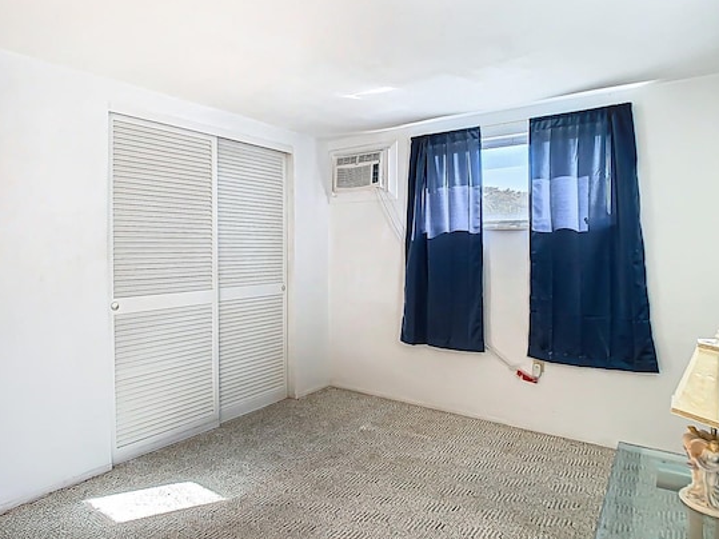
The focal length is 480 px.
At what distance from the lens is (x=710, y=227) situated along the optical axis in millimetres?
2754

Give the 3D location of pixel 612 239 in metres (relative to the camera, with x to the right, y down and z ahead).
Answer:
(1.56, -0.19, 2.98)

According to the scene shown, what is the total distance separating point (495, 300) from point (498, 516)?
1556 mm

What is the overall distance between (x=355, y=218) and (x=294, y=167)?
0.68 m

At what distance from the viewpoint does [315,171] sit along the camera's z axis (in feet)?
13.9

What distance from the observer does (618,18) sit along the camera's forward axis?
198cm

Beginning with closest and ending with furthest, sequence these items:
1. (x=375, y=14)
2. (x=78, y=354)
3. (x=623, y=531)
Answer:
1. (x=623, y=531)
2. (x=375, y=14)
3. (x=78, y=354)

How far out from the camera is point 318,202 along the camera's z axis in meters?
4.26

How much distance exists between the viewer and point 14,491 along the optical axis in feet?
7.66

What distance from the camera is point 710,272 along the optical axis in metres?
2.77

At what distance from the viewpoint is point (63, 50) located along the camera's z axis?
2.24 metres

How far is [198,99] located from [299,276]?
165cm

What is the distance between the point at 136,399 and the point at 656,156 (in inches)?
137

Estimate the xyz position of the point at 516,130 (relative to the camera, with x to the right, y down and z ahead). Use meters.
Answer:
(1.10, -0.98, 3.35)

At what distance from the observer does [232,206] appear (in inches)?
139

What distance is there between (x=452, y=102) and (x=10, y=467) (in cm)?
324

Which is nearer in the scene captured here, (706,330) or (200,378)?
(706,330)

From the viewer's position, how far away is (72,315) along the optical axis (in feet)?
8.36

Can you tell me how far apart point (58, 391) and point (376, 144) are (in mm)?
2846

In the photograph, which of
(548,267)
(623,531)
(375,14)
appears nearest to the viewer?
(623,531)

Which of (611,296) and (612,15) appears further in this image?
(611,296)

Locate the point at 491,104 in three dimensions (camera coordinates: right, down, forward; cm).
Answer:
(89, -112, 324)
